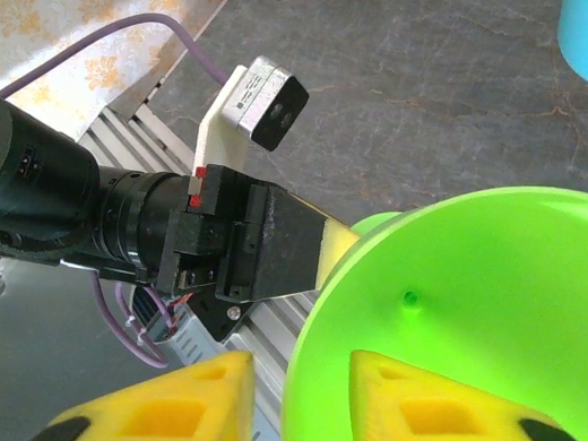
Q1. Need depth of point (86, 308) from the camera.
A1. 55.5 cm

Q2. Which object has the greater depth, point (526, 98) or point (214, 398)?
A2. Point (526, 98)

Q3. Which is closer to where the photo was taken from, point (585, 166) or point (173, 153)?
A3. Point (585, 166)

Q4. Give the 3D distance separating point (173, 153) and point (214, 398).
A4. 53.1 cm

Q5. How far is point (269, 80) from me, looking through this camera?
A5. 22.8 cm

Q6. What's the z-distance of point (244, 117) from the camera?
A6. 22.9 cm

